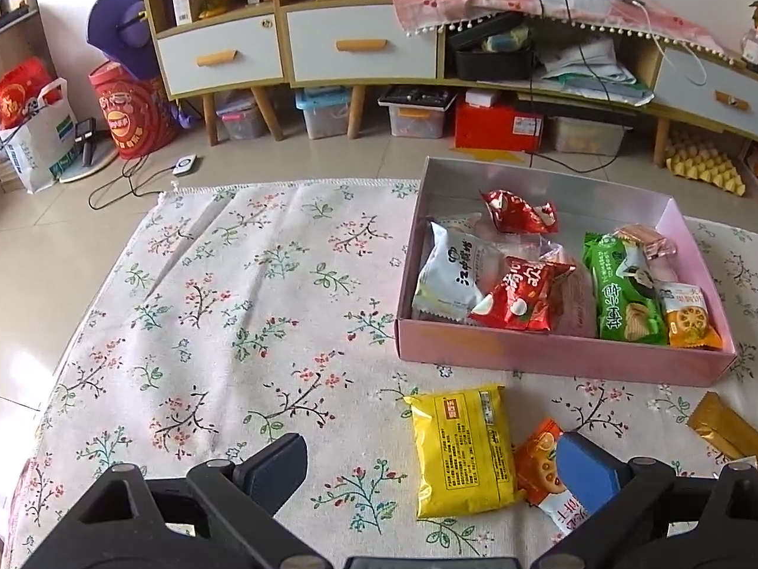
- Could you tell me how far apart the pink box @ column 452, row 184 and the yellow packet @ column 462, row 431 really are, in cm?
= 24.1
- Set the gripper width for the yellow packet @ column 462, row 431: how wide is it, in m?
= 0.053
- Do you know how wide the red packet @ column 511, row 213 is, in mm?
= 31
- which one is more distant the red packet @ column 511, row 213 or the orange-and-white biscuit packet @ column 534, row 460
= red packet
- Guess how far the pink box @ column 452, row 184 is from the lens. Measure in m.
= 0.388
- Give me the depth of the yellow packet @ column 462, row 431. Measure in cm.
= 24.2
